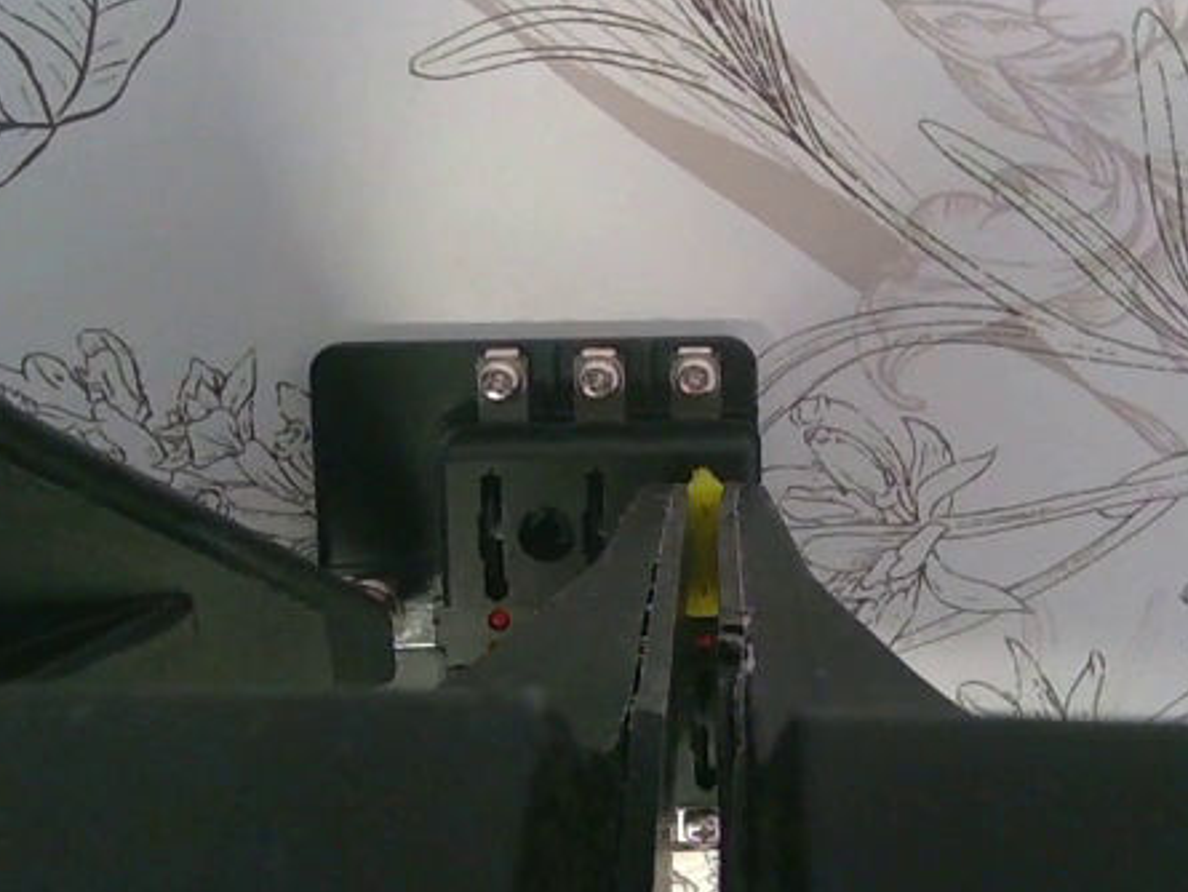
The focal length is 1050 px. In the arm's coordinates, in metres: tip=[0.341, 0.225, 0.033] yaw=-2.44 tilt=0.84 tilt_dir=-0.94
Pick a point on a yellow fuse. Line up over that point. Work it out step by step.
Yellow fuse: pixel (700, 492)
Spot straight below the gripper: (668, 486)
Gap right in the image ≈ 0.002 m
Gap up in the image ≈ 0.004 m
Image right, in the arm's axes = (cos(yaw), sin(yaw)) = (cos(-2.44), sin(-2.44)) = (-0.764, -0.645)
Image up, in the arm's axes = (-sin(yaw), cos(yaw)) = (0.645, -0.764)
Move = gap right × image right + gap up × image up = 0.002 × (-0.764, -0.645) + 0.004 × (0.645, -0.764) = (0.001, -0.004) m
New position = tip + move = (0.341, 0.225) + (0.001, -0.004) = (0.342, 0.221) m
Distance to move = √(0.001² + (-0.004)²) = 0.004 m
Lined up before moving (within 0.02 m)? 0.004 < 0.02, so yes
